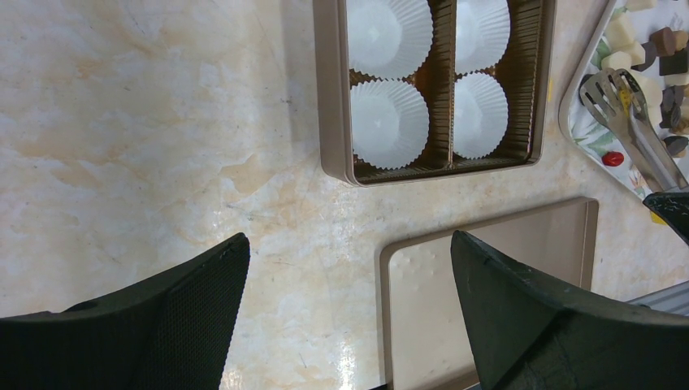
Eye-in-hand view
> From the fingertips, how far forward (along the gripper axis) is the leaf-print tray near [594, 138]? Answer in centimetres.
25.9 cm
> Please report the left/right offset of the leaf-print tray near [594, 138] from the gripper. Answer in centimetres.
right 31.0 cm
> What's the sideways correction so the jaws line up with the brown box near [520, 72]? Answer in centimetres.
right 16.1 cm
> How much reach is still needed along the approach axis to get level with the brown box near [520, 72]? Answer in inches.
8.7 in
